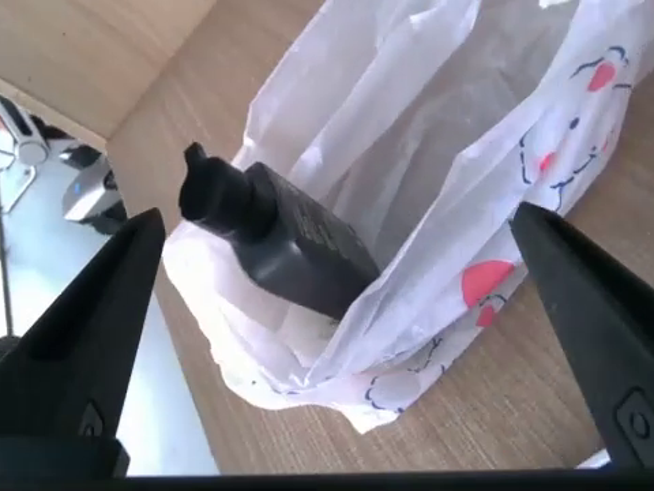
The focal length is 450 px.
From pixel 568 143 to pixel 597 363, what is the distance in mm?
137

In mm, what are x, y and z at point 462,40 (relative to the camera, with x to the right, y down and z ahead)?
(84, -128, 281)

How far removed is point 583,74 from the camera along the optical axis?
0.622 feet

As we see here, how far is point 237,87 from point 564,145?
316 mm

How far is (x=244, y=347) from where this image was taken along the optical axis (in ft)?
0.728

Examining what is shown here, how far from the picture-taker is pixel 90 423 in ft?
0.253

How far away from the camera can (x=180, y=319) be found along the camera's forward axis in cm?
34.0

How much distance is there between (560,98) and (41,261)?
2.346 meters

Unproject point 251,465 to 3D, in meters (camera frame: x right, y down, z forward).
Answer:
(-0.046, 0.132, 0.263)

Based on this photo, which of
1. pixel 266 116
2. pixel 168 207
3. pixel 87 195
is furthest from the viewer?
pixel 87 195

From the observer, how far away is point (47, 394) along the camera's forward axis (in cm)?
6.8

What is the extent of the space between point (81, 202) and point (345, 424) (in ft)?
5.446

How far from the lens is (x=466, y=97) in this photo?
0.872ft

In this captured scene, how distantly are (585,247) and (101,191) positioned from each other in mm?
1740

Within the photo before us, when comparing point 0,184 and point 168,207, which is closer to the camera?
point 168,207

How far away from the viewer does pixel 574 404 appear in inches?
7.79

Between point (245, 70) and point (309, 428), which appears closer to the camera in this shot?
point (309, 428)

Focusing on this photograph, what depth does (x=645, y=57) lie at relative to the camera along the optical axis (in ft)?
0.774

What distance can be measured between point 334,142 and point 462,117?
0.267 feet

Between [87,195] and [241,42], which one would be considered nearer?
[241,42]

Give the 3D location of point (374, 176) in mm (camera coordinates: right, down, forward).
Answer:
(30, -44, 288)

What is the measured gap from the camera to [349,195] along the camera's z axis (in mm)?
297

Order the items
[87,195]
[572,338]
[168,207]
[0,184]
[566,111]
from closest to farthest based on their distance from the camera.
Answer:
[572,338] → [566,111] → [168,207] → [87,195] → [0,184]
